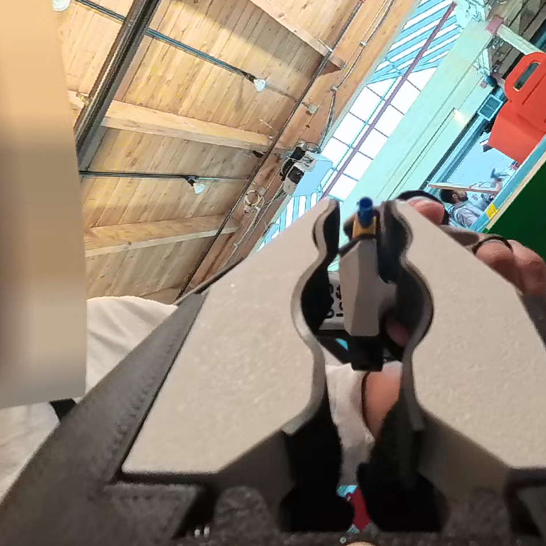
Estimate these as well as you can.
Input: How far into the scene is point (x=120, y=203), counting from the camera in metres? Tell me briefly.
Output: Somewhere near 4.69m.
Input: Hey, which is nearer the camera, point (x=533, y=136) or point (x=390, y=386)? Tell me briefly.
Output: Point (x=390, y=386) is nearer the lens.
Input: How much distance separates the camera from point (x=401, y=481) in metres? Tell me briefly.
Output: Close to 0.20m.
